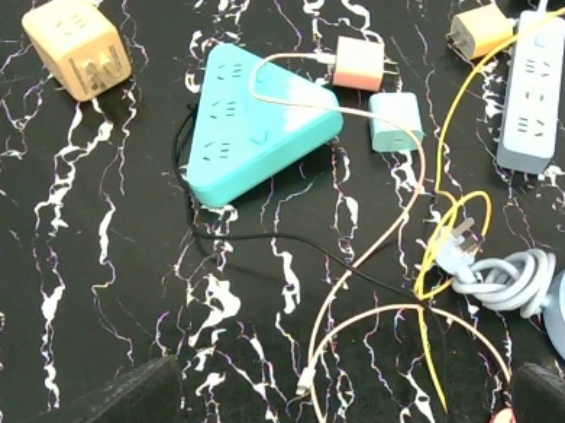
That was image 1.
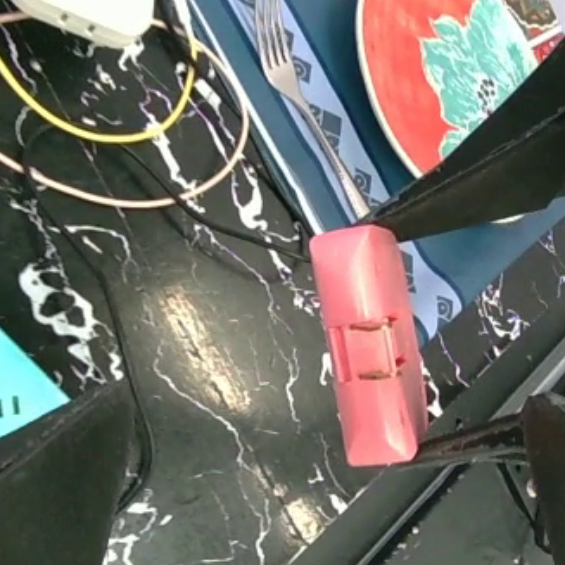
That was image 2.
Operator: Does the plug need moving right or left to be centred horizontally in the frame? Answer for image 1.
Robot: Left.
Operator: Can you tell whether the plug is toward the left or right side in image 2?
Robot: Right.
